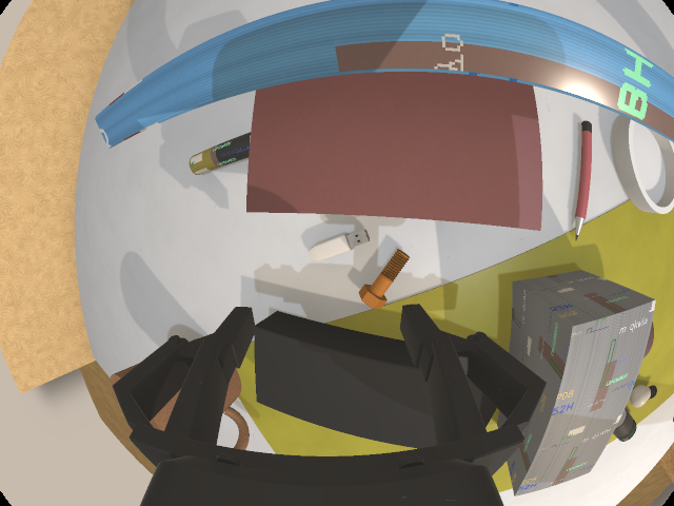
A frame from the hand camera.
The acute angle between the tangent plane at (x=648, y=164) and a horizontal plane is 0°.
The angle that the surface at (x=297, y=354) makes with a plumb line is 90°.
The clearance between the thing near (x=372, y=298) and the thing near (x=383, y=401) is 2.2 cm.
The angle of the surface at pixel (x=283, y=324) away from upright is 0°.
